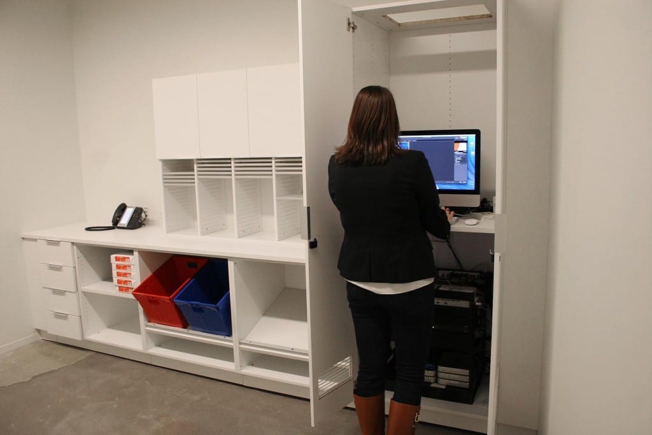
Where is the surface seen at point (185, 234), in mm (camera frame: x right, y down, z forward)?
(-979, 115, 3492)

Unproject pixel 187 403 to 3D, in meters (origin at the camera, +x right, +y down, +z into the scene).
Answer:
(-0.80, 1.08, 2.91)

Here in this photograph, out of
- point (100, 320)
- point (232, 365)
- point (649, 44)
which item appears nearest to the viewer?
point (649, 44)

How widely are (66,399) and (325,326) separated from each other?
1754 mm

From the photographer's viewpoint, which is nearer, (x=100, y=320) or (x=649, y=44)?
(x=649, y=44)

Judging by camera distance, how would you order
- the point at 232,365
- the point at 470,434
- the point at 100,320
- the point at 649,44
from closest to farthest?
1. the point at 649,44
2. the point at 470,434
3. the point at 232,365
4. the point at 100,320

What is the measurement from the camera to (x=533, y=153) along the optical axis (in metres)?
2.30

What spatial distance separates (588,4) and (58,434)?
9.86ft

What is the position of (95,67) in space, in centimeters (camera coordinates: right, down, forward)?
(-188, -122, 408)

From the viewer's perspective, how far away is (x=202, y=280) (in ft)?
10.6

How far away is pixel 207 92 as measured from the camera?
10.3ft

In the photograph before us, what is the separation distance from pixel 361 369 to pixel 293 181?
145 cm

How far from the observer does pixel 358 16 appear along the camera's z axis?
8.41 ft

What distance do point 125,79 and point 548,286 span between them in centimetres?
341

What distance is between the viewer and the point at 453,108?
9.46 ft

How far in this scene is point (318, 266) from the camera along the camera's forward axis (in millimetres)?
2326

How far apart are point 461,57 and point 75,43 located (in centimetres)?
318

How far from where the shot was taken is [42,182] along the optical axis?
3.94 metres

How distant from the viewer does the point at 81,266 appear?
11.6ft

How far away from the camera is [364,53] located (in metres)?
2.65

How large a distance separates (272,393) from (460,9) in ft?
8.13

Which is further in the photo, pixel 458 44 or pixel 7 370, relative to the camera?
pixel 7 370

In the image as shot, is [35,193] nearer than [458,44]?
No
